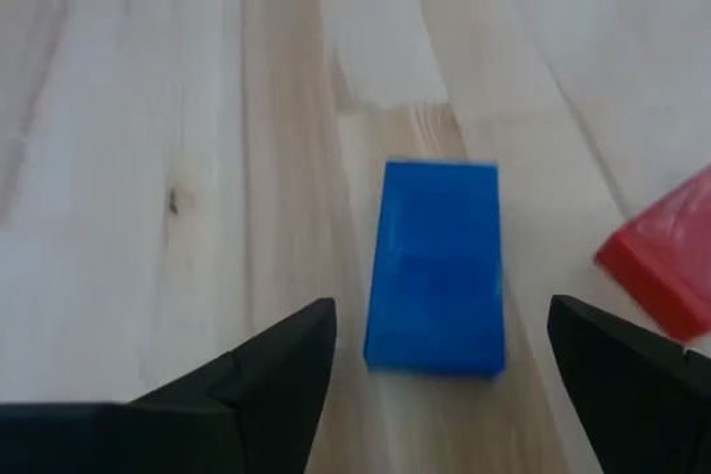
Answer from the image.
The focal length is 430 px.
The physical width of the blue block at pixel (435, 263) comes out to 3 centimetres.
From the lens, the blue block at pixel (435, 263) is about 11 centimetres away.
